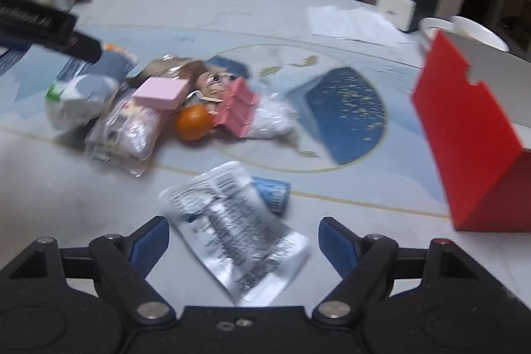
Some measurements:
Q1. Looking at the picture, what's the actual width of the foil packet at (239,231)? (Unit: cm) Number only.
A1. 6.2

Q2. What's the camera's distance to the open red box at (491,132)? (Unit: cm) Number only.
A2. 19.0

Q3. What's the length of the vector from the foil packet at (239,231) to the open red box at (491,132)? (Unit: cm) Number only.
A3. 21.5

